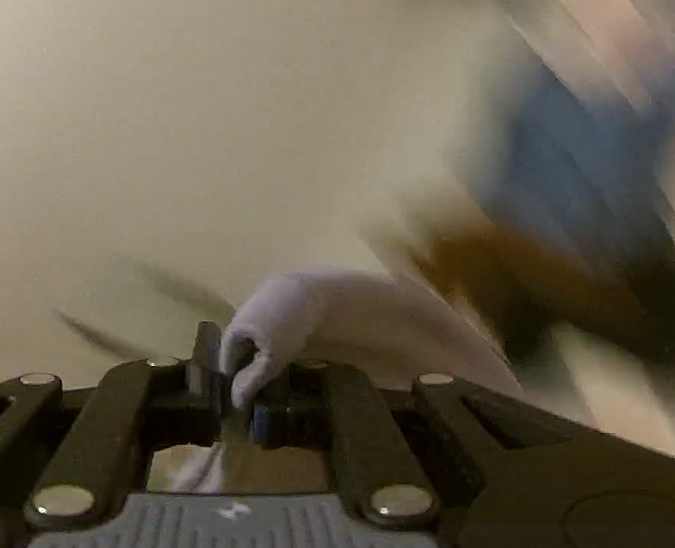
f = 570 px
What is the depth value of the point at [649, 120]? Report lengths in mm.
544 mm
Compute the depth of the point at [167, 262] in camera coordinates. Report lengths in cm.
99.5 cm
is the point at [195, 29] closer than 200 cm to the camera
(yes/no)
yes
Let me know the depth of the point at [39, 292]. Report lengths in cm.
99.5 cm
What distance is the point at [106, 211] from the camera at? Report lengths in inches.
36.9 in
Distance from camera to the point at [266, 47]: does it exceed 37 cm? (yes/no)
yes
